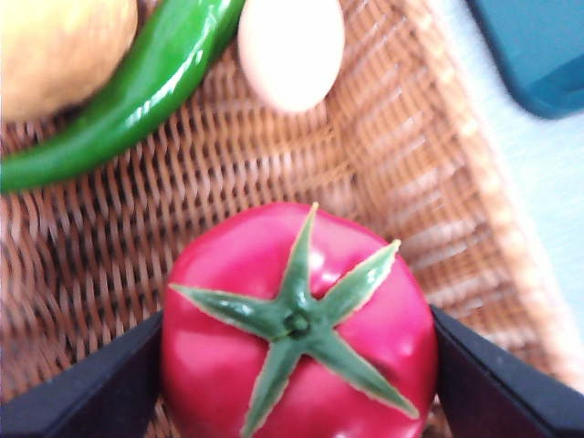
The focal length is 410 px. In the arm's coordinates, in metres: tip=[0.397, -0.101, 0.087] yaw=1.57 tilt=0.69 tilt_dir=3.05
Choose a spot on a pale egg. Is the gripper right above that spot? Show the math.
Pale egg: at (291, 46)
Spot straight below the gripper: (302, 319)
Gap right in the image ≈ -0.003 m
Gap up in the image ≈ 0.105 m
Image right, in the arm's axes = (cos(yaw), sin(yaw)) = (cos(1.57), sin(1.57)) = (0.001, 1.000)
Image up, in the arm's axes = (-sin(yaw), cos(yaw)) = (-1.000, 0.001)
Move = gap right × image right + gap up × image up = -0.003 × (0.001, 1.000) + 0.105 × (-1.000, 0.001) = (-0.105, -0.003) m
Goal = tip + move = (0.397, -0.101) + (-0.105, -0.003) = (0.292, -0.104) m
Length of the move = √((-0.105)² + (-0.003)²) = 0.105 m
Lined up (within 0.02 m)? 0.105 ≥ 0.02, so no
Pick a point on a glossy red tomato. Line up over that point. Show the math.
Glossy red tomato: at (301, 328)
Spot straight below the gripper: (302, 319)
Gap right in the image ≈ -0.002 m
Gap up in the image ≈ -0.004 m
Image right, in the arm's axes = (cos(yaw), sin(yaw)) = (cos(1.57), sin(1.57)) = (0.001, 1.000)
Image up, in the arm's axes = (-sin(yaw), cos(yaw)) = (-1.000, 0.001)
Move = gap right × image right + gap up × image up = -0.002 × (0.001, 1.000) + (-0.004) × (-1.000, 0.001) = (0.004, -0.002) m
Goal = tip + move = (0.397, -0.101) + (0.004, -0.002) = (0.401, -0.103) m
Length of the move = √(0.004² + (-0.002)²) = 0.004 m
Already lined up (within 0.02 m)? 0.004 < 0.02, so yes
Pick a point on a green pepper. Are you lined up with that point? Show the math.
Green pepper: at (138, 91)
Spot straight below the gripper: (302, 319)
Gap right in the image ≈ -0.063 m
Gap up in the image ≈ 0.089 m
Image right, in the arm's axes = (cos(yaw), sin(yaw)) = (cos(1.57), sin(1.57)) = (0.001, 1.000)
Image up, in the arm's axes = (-sin(yaw), cos(yaw)) = (-1.000, 0.001)
Move = gap right × image right + gap up × image up = -0.063 × (0.001, 1.000) + 0.089 × (-1.000, 0.001) = (-0.089, -0.063) m
Goal = tip + move = (0.397, -0.101) + (-0.089, -0.063) = (0.308, -0.164) m
Length of the move = √((-0.089)² + (-0.063)²) = 0.109 m
Lined up (within 0.02 m)? 0.109 ≥ 0.02, so no
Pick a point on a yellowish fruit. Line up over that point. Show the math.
Yellowish fruit: at (55, 46)
Spot straight below the gripper: (302, 319)
Gap right in the image ≈ -0.079 m
Gap up in the image ≈ 0.082 m
Image right, in the arm's axes = (cos(yaw), sin(yaw)) = (cos(1.57), sin(1.57)) = (0.001, 1.000)
Image up, in the arm's axes = (-sin(yaw), cos(yaw)) = (-1.000, 0.001)
Move = gap right × image right + gap up × image up = -0.079 × (0.001, 1.000) + 0.082 × (-1.000, 0.001) = (-0.082, -0.079) m
Goal = tip + move = (0.397, -0.101) + (-0.082, -0.079) = (0.315, -0.180) m
Length of the move = √((-0.082)² + (-0.079)²) = 0.114 m
Already lined up (within 0.02 m)? 0.114 ≥ 0.02, so no
